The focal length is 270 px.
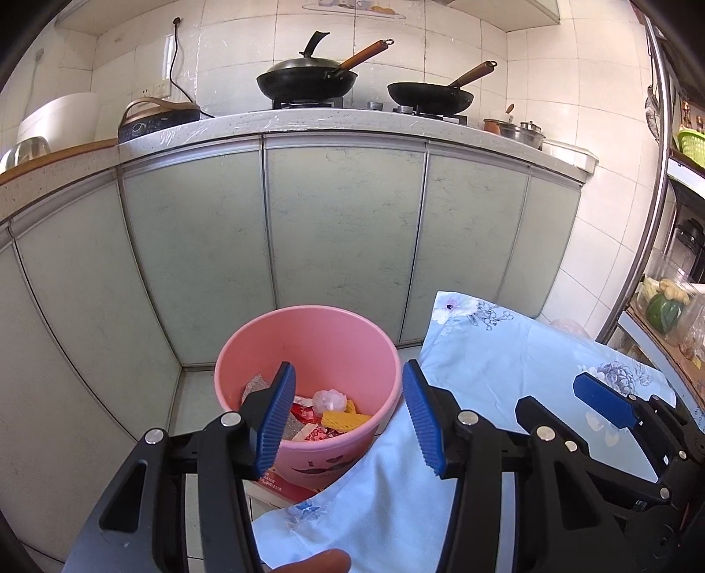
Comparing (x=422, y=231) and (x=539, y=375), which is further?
(x=422, y=231)

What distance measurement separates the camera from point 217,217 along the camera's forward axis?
0.570 meters

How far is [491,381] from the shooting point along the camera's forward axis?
30.1 centimetres

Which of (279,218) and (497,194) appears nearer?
(279,218)

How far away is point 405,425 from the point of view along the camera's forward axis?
250 millimetres

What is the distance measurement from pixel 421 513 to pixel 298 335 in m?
0.308

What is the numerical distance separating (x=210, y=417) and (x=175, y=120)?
88.4 centimetres

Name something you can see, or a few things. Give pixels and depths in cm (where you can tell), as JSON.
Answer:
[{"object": "red box", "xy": [282, 481], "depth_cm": 37.6}, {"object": "metal rack", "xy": [656, 220]}, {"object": "crumpled clear wrapper", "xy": [325, 398]}, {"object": "yellow wrapper", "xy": [342, 418], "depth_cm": 36.2}, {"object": "worktop", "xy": [352, 121], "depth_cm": 50.5}, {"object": "pink bin", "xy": [309, 348], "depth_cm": 43.1}]

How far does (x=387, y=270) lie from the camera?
76.7cm

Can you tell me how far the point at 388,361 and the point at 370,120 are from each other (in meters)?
0.509

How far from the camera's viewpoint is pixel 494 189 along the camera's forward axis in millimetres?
683

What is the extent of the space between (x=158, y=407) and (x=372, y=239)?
0.776 metres

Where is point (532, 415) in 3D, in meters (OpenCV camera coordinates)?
(0.095, 0.060, 0.109)

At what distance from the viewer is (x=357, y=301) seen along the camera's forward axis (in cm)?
80.6

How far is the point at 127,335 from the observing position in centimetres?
49.6

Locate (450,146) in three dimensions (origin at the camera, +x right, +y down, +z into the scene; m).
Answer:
(0.260, -0.398, 0.589)

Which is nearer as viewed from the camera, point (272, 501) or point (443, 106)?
point (272, 501)

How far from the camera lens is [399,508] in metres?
0.180
